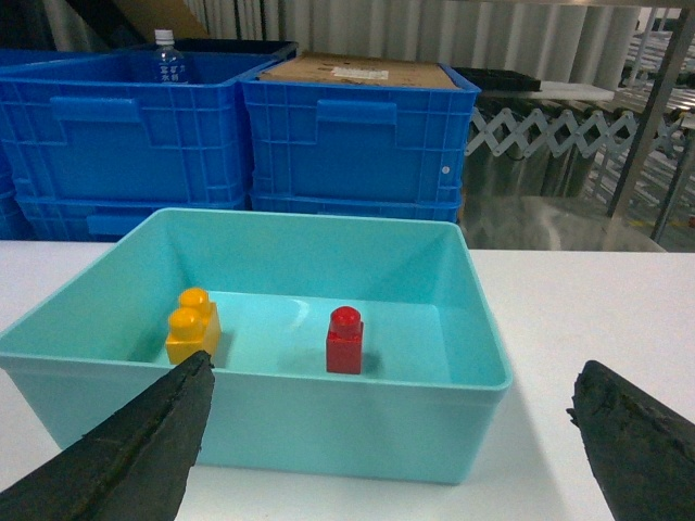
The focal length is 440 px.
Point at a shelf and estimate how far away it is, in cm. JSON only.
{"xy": [652, 121], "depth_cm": 98.7}
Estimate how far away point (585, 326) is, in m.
0.466
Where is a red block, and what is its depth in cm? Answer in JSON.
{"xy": [344, 342], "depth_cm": 36.3}
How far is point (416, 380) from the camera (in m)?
0.379
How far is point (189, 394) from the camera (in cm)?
8.5
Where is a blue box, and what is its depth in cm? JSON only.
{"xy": [283, 417], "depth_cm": 26.3}
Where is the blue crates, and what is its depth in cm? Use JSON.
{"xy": [353, 135], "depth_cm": 58.6}
